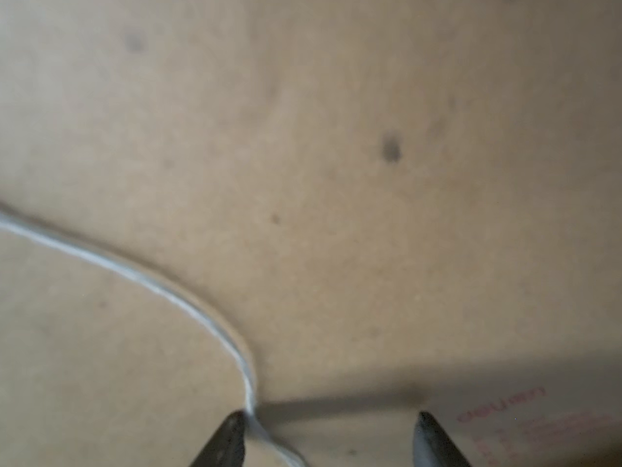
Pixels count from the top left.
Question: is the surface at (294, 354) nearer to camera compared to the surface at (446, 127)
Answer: No

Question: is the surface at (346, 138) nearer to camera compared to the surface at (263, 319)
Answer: Yes

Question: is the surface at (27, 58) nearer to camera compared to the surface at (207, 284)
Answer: Yes

